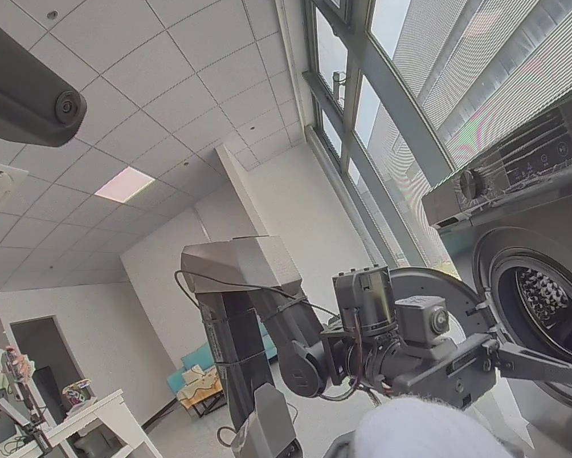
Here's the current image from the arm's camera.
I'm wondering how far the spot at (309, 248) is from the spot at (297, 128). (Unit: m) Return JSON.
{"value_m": 1.8}
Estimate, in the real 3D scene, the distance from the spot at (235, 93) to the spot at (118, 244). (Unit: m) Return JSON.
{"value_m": 3.2}
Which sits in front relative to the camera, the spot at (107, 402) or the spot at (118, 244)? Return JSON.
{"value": "spot at (107, 402)"}
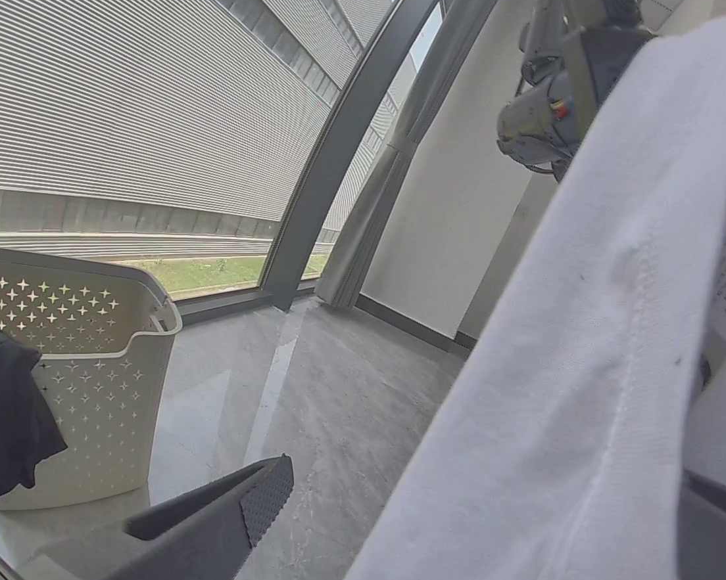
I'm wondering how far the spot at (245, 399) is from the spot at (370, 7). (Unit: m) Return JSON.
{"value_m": 1.6}
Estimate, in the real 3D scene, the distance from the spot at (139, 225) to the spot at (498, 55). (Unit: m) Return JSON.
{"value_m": 2.1}
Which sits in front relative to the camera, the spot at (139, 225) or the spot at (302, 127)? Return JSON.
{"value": "spot at (139, 225)"}
